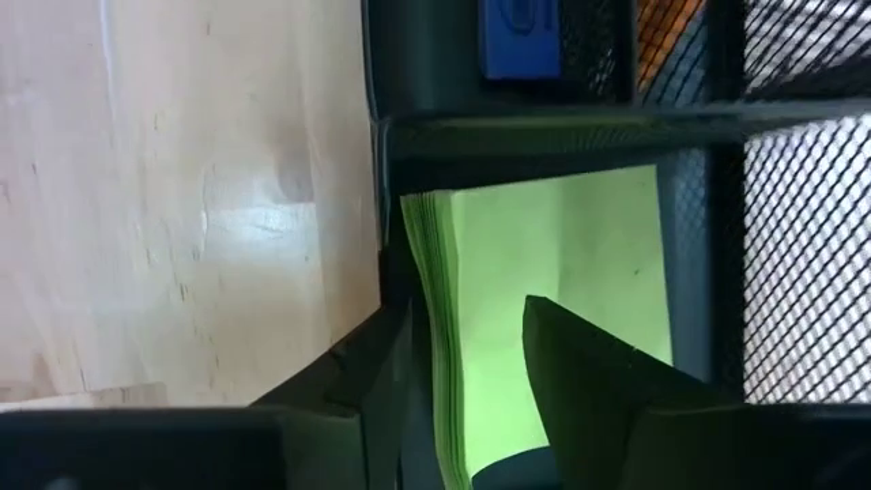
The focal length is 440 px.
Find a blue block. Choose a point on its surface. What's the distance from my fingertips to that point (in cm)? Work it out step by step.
Where the fingertips would meet: at (476, 317), depth ≈ 10.9 cm
Blue block: at (519, 21), depth ≈ 11.2 cm
Ahead = object depth - fingertip depth = 11.2 - 10.9 = 0.3 cm
Right of the fingertips ≈ 1.1 cm
Down from the fingertips ≈ -7.5 cm
Total distance = sqrt(ahead^2 + right^2 + down^2) = sqrt(0.3^2 + 1.1^2 + (-7.5)^2) = 7.6 cm
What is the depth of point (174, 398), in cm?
11.8
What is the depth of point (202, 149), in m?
0.115
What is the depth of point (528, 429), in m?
0.121
